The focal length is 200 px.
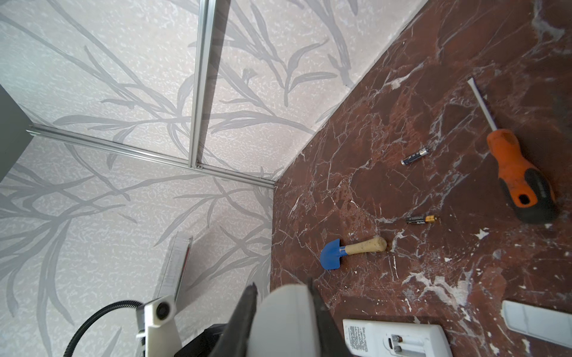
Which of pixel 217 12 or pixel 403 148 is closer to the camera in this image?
pixel 403 148

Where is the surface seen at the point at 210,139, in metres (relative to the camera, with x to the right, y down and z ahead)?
(-0.269, -0.149, 0.797)

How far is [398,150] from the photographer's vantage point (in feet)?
1.22

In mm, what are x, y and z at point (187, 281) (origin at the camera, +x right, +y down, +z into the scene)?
(-339, 352, 750)

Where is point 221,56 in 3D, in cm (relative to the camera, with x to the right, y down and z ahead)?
(-14.9, -30.1, 52.5)

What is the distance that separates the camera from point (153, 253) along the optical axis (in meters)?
0.74

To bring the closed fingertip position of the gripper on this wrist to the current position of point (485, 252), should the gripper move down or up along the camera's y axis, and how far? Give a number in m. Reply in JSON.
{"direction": "down", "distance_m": 0.028}

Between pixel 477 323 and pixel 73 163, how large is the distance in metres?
1.15

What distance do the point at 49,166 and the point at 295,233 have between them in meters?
0.91

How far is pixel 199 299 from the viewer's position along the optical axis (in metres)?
0.74

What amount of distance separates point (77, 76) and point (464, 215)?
0.94m

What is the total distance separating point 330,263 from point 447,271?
0.24m

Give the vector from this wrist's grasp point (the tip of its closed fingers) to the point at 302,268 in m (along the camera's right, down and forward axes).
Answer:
(0.072, 0.194, 0.503)

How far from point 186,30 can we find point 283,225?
0.63m

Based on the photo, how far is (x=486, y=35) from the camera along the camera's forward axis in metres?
0.28

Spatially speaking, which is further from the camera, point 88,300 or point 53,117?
point 53,117

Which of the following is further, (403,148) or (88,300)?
(88,300)

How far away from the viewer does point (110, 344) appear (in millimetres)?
608

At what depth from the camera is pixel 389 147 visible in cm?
39.0

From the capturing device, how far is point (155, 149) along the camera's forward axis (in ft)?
2.79

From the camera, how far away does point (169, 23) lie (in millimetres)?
465

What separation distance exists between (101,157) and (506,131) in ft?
3.70

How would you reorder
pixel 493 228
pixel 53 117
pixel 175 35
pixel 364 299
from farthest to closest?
1. pixel 53 117
2. pixel 175 35
3. pixel 364 299
4. pixel 493 228

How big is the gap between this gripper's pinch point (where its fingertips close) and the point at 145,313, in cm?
28.0

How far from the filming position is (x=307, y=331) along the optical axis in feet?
0.21

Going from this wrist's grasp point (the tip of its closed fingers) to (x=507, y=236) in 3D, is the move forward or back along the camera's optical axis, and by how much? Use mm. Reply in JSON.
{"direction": "forward", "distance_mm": 126}

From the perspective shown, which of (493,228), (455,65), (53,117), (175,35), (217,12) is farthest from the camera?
(53,117)
